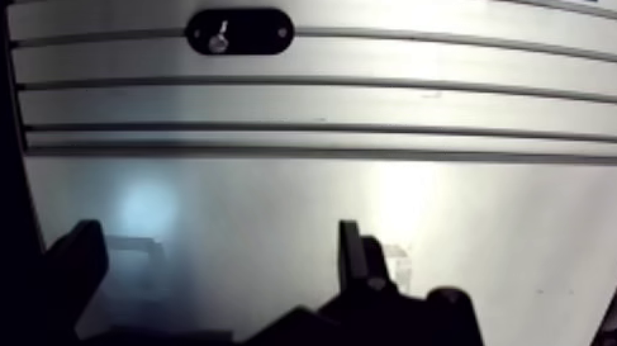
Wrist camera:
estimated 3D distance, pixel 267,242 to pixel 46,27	0.35 metres
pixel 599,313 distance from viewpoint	0.63 metres
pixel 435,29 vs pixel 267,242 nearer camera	pixel 435,29
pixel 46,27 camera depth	0.45 metres
